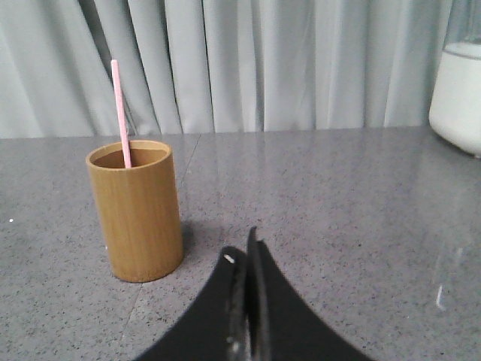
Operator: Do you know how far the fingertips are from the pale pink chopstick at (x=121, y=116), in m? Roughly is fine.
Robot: Around 0.32 metres to the pale pink chopstick at (x=121, y=116).
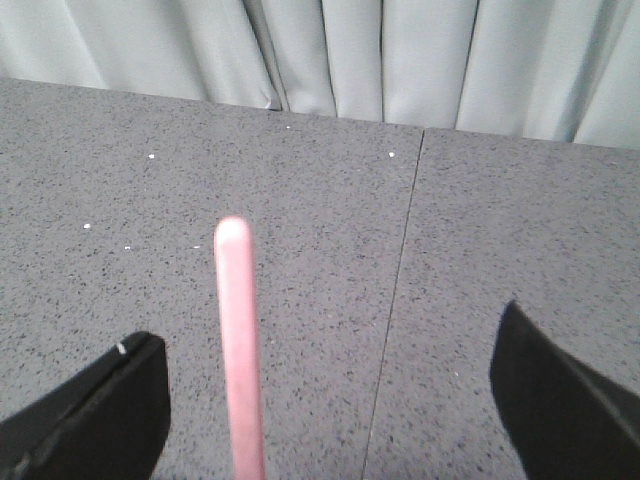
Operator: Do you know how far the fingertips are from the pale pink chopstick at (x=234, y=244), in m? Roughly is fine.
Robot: Around 0.04 metres to the pale pink chopstick at (x=234, y=244).
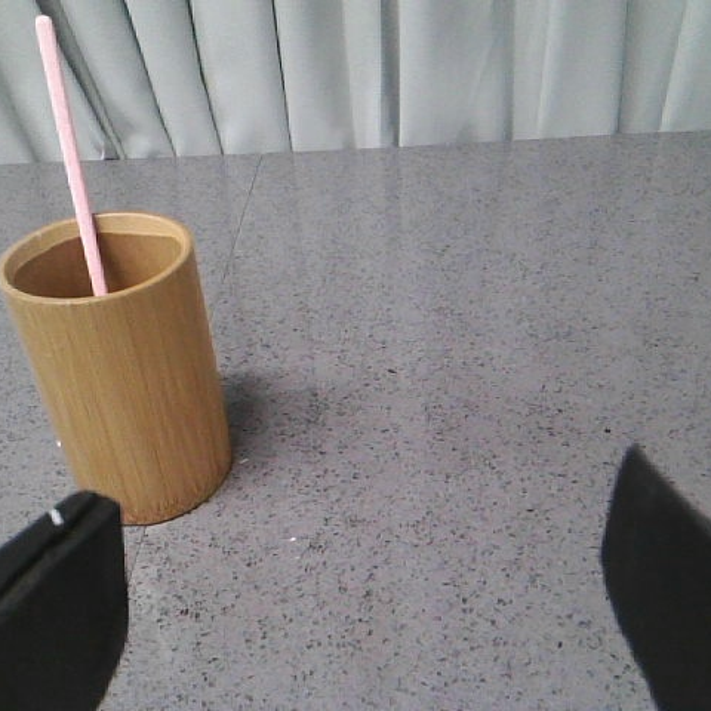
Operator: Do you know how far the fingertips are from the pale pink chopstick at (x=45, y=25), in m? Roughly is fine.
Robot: Around 0.30 metres to the pale pink chopstick at (x=45, y=25).
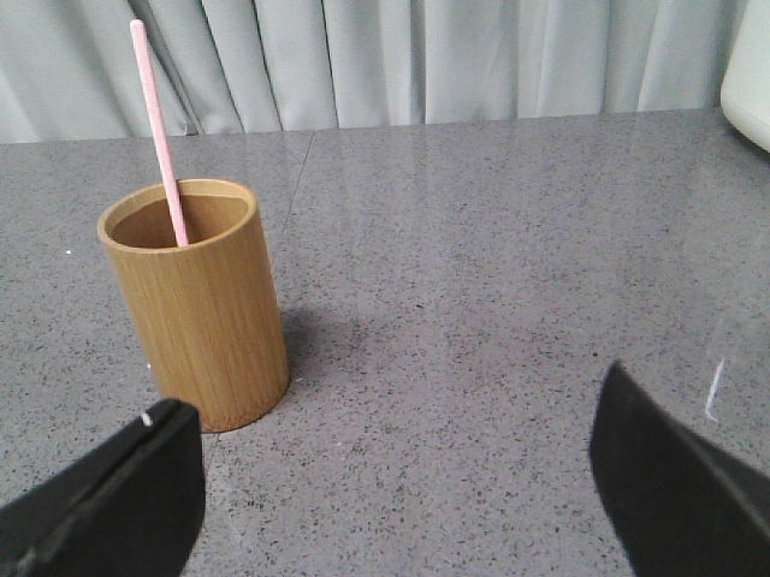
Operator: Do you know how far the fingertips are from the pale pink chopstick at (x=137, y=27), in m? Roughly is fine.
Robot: Around 0.30 metres to the pale pink chopstick at (x=137, y=27).
